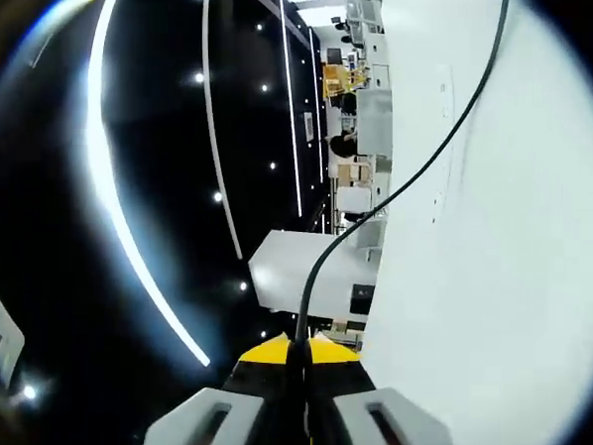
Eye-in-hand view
### Need the farther of the white box @ (298, 275) and the point at (160, 360) from the camera.
the white box @ (298, 275)

### Tell me the distance from the viewpoint to the point at (133, 331).
about 5.0 ft

### How far does the camera sit from the point at (309, 312)?
about 10.8 ft

### I want to know how far the point at (415, 386) is from the camera.
about 0.7 ft

### Could you estimate how far the point at (457, 122) is from the camera?
about 0.6 ft

### between the point at (226, 300) and the point at (275, 348) which is further from camera
the point at (226, 300)

